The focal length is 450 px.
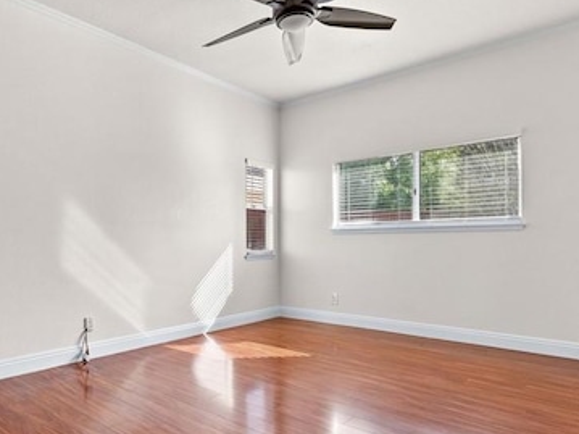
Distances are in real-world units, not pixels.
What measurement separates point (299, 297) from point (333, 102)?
99.0 inches

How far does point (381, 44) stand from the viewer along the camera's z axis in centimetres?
458

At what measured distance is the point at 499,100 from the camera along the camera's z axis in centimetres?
480

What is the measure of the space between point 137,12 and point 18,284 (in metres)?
2.40

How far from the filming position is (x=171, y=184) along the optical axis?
4.56 meters

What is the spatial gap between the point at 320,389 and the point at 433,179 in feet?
9.35

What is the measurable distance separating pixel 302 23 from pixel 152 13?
1.39m

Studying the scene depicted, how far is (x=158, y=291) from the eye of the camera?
4336 mm

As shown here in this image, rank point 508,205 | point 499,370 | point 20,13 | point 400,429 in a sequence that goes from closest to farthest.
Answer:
point 400,429 < point 20,13 < point 499,370 < point 508,205

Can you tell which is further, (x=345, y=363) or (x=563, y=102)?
(x=563, y=102)

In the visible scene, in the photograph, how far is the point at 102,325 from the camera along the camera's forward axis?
3.73 meters

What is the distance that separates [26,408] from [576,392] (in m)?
3.59

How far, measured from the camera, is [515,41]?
15.5 ft

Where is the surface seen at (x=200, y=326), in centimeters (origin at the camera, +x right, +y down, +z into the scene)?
(-101, 123, 484)

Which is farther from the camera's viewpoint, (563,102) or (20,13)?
(563,102)

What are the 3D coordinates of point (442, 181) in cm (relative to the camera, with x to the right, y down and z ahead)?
(152, -35, 509)

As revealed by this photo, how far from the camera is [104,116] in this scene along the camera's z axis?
152 inches

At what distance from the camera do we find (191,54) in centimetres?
450

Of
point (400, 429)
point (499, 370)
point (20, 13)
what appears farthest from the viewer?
point (499, 370)

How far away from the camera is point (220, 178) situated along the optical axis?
524cm

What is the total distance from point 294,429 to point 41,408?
60.5 inches

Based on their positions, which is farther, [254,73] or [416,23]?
[254,73]

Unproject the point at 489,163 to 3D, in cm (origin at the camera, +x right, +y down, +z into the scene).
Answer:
(187, -50, 485)
